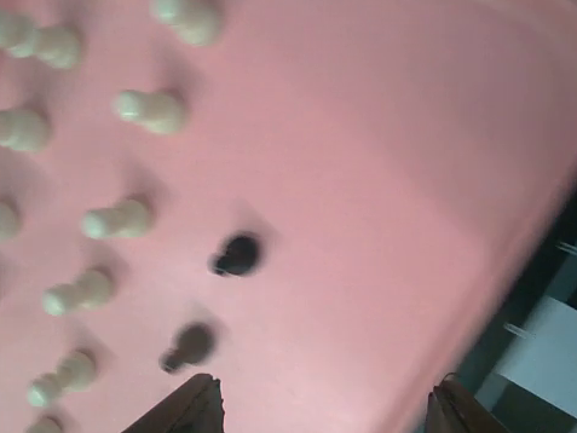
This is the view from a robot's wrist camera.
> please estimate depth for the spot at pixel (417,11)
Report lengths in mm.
162
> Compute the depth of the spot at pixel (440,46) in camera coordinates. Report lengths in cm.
16.1
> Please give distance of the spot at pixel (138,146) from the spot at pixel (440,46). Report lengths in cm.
12.1
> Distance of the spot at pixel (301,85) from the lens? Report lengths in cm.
17.6
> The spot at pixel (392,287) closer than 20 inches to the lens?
Yes.
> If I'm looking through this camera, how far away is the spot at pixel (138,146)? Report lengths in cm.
19.6
